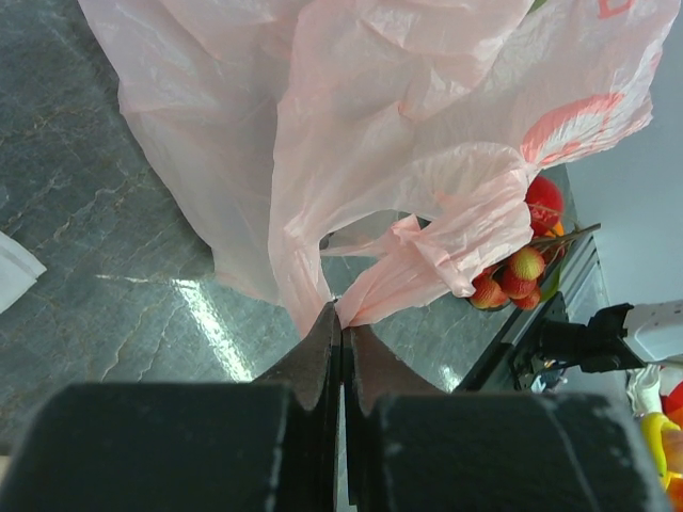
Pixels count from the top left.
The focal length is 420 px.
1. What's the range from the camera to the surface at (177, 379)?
About 30.6 centimeters
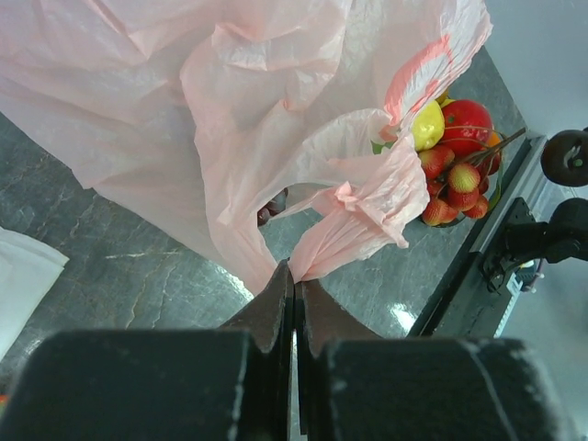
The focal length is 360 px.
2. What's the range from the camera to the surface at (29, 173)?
About 29.9 centimeters
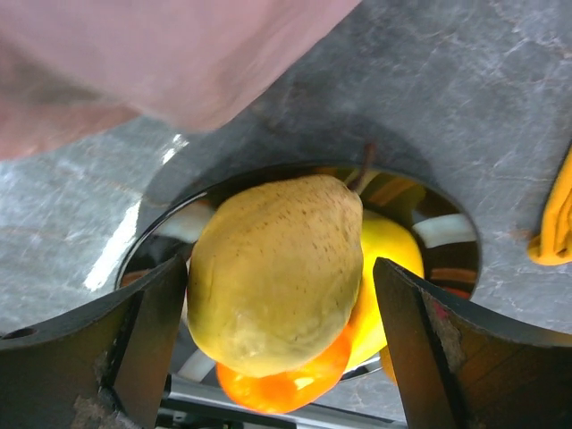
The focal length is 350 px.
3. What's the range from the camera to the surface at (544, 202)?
About 21.7 centimeters
